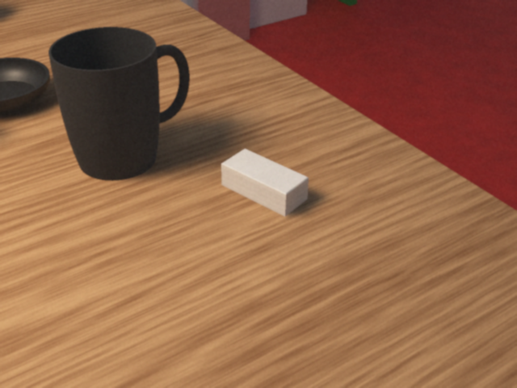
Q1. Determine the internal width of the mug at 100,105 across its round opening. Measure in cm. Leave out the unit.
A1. 8.2

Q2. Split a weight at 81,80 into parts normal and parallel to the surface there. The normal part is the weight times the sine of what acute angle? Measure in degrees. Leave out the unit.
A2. 0

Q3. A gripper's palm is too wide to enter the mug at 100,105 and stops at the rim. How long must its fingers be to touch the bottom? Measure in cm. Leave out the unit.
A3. 10.0

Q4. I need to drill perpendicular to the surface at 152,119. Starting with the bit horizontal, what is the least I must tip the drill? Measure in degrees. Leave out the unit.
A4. 4

